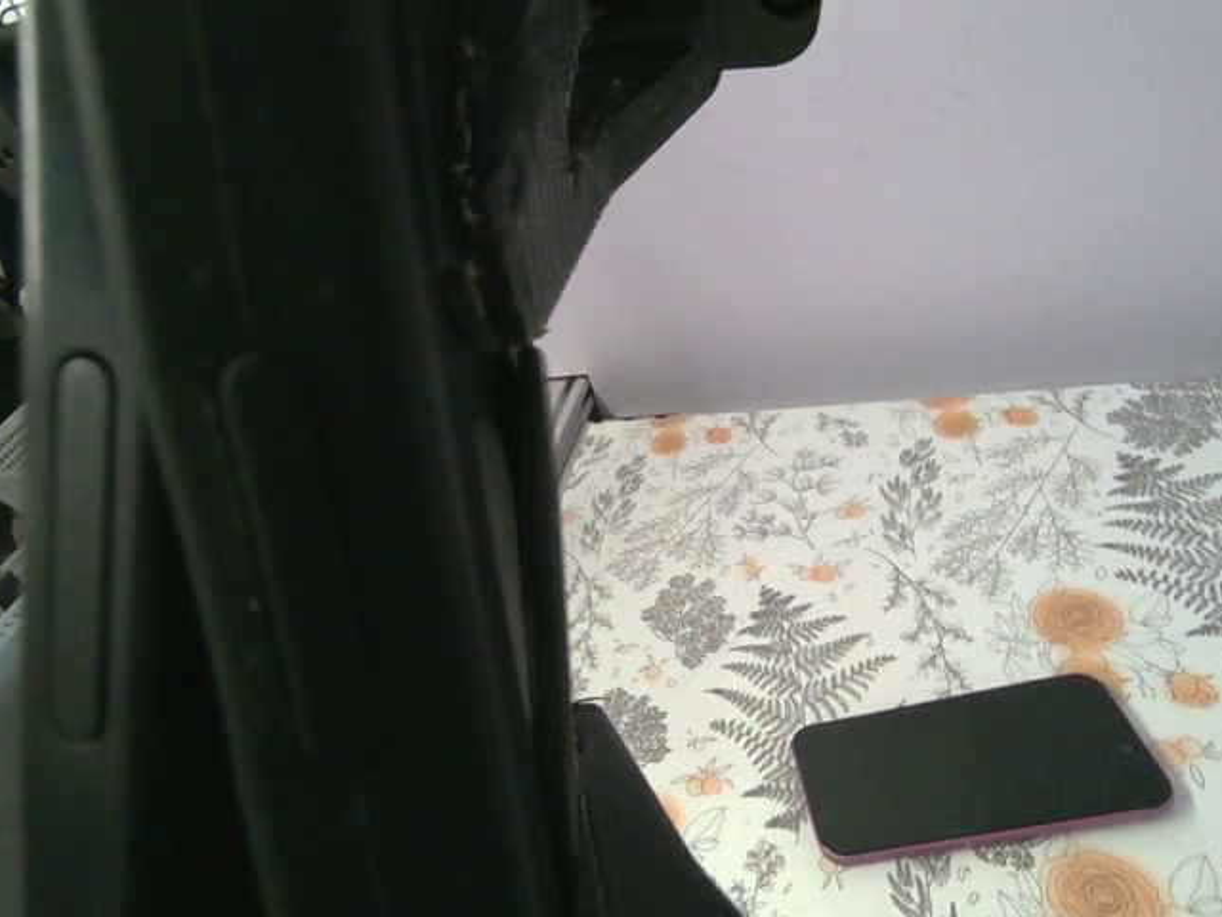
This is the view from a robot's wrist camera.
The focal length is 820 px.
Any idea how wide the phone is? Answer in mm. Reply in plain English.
About 69 millimetres, judging by the image.
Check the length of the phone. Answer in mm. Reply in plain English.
Somewhere around 147 millimetres.
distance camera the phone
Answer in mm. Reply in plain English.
Maybe 372 millimetres.
